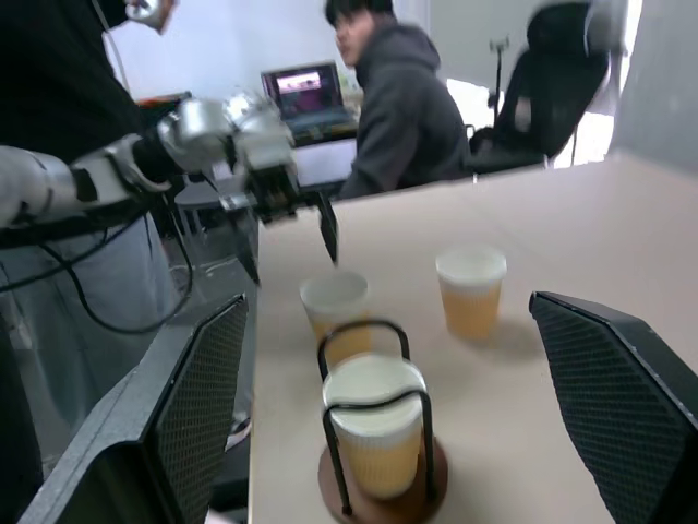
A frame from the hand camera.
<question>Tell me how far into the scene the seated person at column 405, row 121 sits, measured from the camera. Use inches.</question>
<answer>46.3 inches.</answer>
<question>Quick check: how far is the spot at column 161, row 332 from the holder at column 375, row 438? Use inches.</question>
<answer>8.9 inches.</answer>
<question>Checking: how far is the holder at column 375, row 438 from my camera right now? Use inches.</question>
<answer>10.8 inches.</answer>
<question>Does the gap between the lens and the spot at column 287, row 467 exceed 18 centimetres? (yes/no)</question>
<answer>Yes.</answer>
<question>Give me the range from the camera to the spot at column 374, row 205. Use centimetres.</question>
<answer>83.2 centimetres.</answer>
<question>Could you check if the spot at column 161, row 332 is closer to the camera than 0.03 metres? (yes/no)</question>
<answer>No.</answer>
